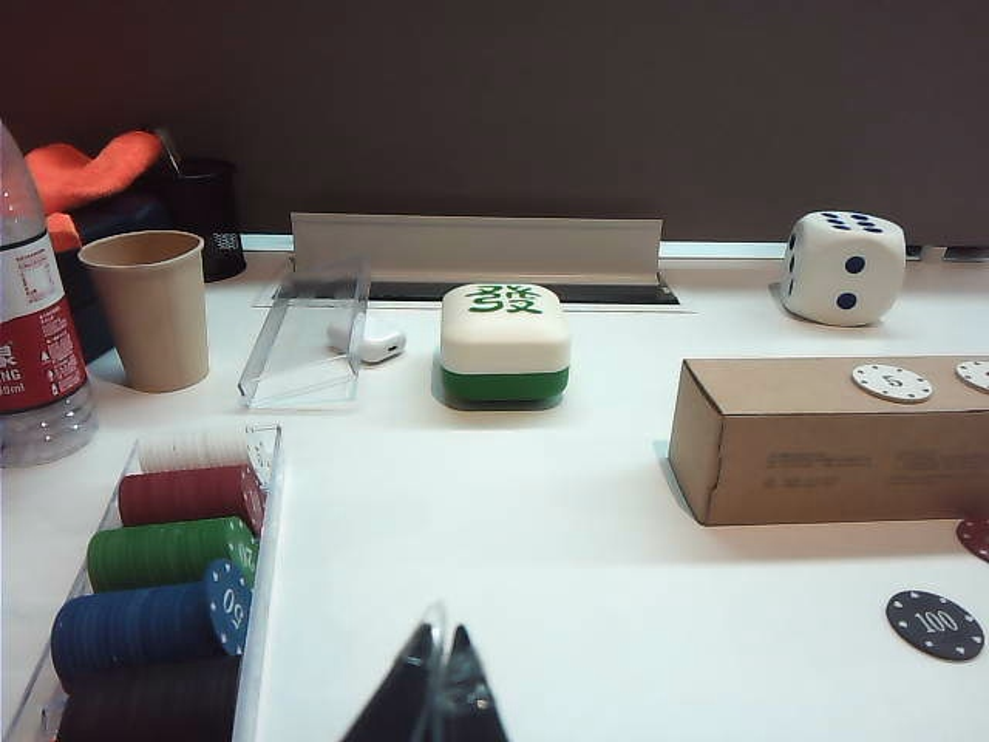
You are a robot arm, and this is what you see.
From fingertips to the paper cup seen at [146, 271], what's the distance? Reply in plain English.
The distance separating the paper cup seen at [146, 271] from the fingertips is 16.2 inches.
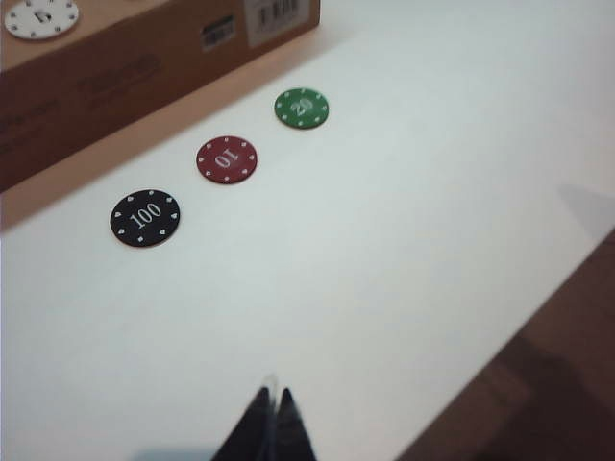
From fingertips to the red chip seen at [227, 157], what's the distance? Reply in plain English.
The distance separating the red chip seen at [227, 157] from the fingertips is 8.2 inches.
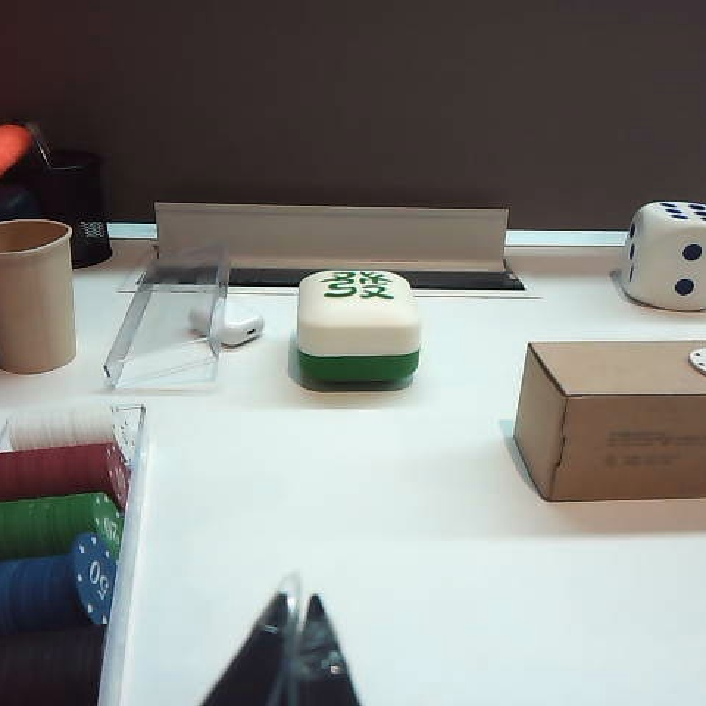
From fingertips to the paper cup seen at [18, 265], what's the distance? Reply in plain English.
The distance separating the paper cup seen at [18, 265] from the fingertips is 16.3 inches.
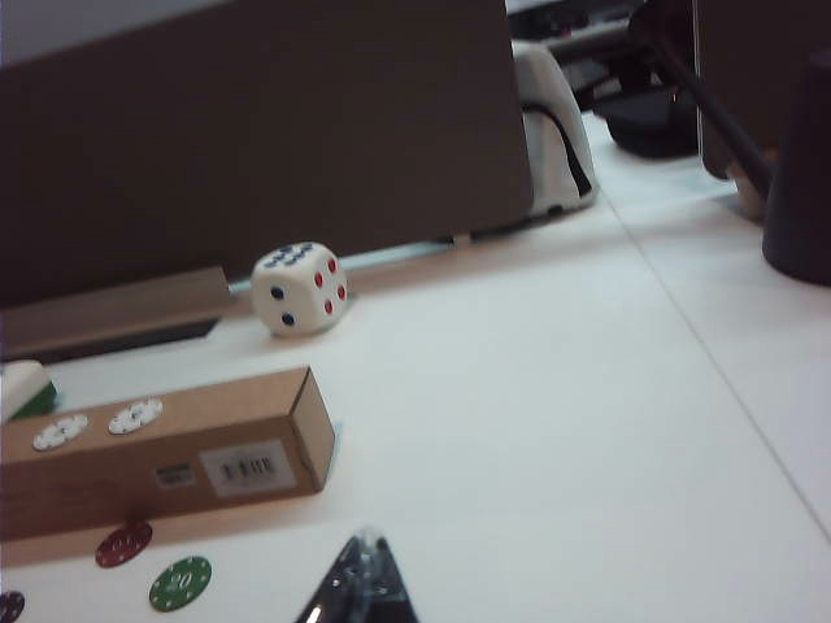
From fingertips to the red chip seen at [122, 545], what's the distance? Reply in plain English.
The distance separating the red chip seen at [122, 545] from the fingertips is 15.8 inches.
